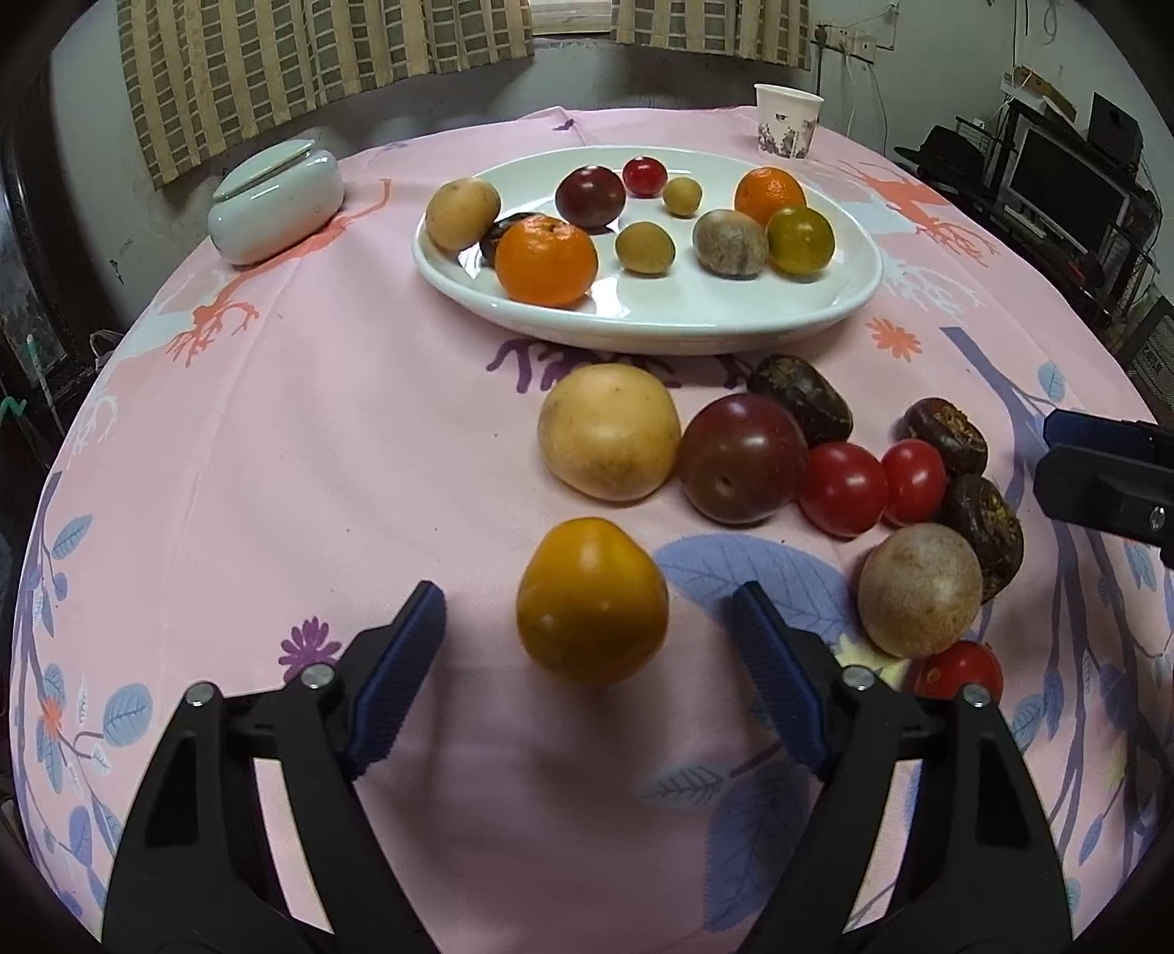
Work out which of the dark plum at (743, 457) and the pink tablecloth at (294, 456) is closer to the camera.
dark plum

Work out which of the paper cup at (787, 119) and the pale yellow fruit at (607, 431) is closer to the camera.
pale yellow fruit

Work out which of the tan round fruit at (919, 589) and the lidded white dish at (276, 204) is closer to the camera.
tan round fruit

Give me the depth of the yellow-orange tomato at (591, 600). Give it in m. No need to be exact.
0.10

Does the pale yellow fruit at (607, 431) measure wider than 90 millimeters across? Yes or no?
No

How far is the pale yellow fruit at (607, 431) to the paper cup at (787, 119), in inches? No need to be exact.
17

